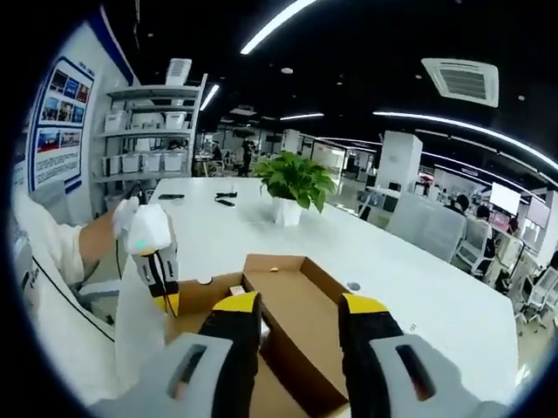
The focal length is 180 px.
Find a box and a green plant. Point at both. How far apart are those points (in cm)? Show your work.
Box: pixel (315, 365), depth ≈ 16.7 cm
Green plant: pixel (293, 178), depth ≈ 74.1 cm
Offset across the image ≈ 33.0 cm
Depth offset = 74.1 − 16.7 = 57.4 cm
Straight-line distance = √(offset across the image² + depth offset²) = √(33.0² + 57.4²) = 66.2 cm
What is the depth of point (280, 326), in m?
0.225
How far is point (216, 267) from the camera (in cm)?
45.5
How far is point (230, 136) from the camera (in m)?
5.053
